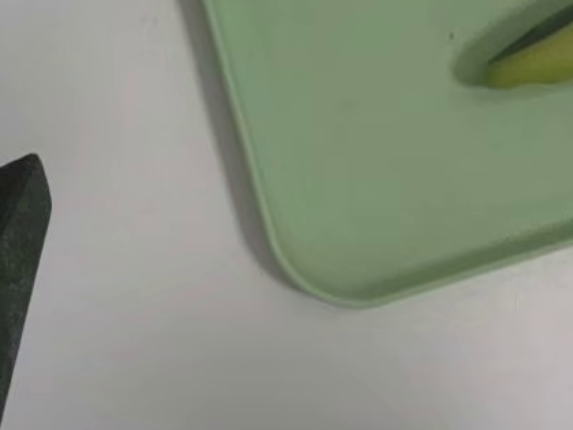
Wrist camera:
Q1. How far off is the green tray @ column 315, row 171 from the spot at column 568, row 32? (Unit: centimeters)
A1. Roughly 10 cm.

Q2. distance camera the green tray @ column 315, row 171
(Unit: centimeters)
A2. Roughly 32 cm.

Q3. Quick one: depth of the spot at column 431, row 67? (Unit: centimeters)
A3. Roughly 32 cm.

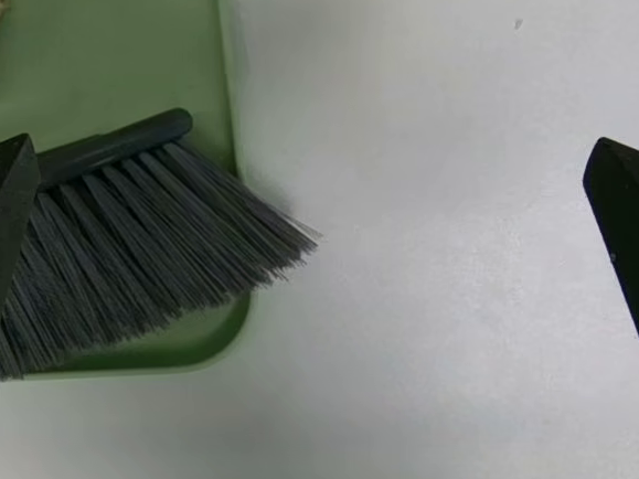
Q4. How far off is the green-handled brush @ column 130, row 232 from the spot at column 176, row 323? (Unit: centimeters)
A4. Roughly 6 cm.

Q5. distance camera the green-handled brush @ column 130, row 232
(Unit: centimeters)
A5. Roughly 24 cm.

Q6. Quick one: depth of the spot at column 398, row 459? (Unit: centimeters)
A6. Roughly 30 cm.

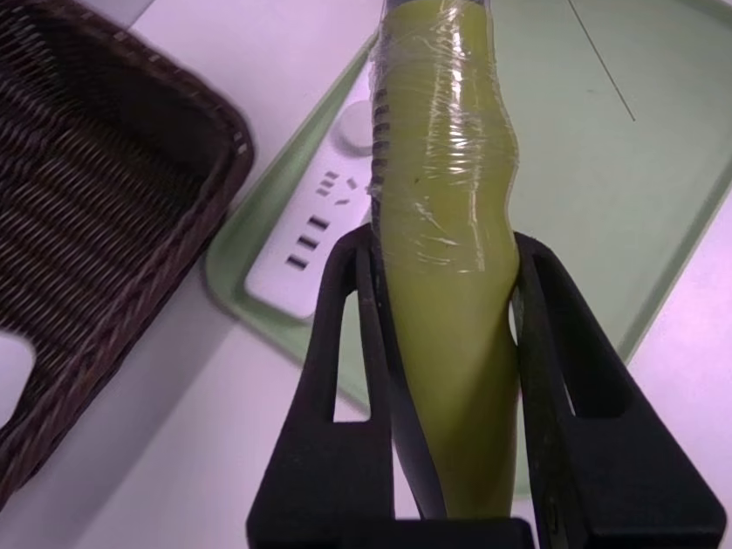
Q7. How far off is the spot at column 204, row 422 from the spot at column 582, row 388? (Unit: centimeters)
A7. Roughly 33 cm.

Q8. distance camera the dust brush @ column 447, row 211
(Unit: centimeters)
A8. Roughly 10 cm.

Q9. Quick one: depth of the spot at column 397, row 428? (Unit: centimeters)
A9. Roughly 11 cm.

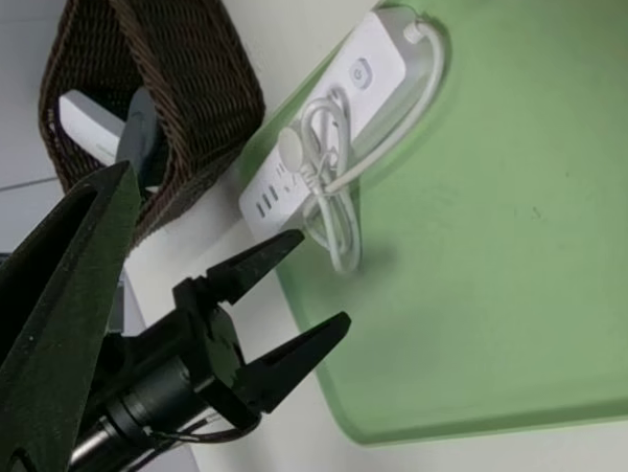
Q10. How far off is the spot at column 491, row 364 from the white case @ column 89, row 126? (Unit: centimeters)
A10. Roughly 45 cm.

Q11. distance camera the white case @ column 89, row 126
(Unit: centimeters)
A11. Roughly 67 cm.

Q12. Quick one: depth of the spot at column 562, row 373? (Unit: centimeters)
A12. Roughly 38 cm.

